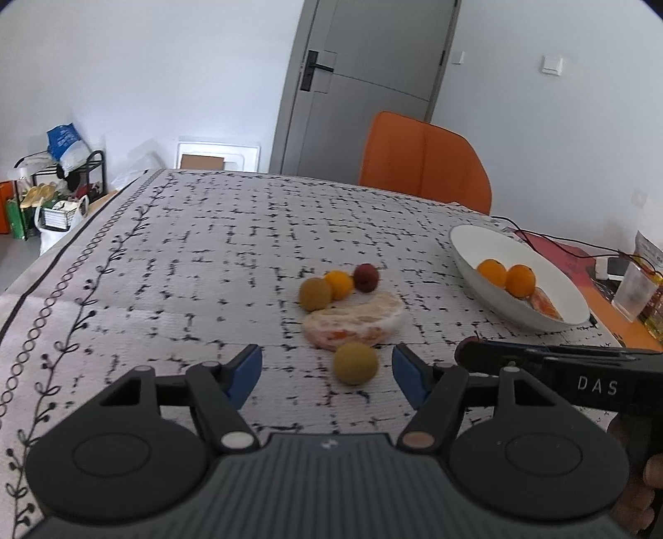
hey which is further back, the spot at pixel (x=343, y=234) or the spot at pixel (x=172, y=360)
Answer in a sentence.

The spot at pixel (x=343, y=234) is farther.

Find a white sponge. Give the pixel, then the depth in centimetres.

I don't see the white sponge anywhere in the frame.

Does the photo show a yellow-green fruit? (Y/N)

Y

What depth would a depth sensor at the camera report for the spot at pixel (x=361, y=323)? [centimetres] No need to be exact. Answer in a sentence.

It's about 20 cm away.

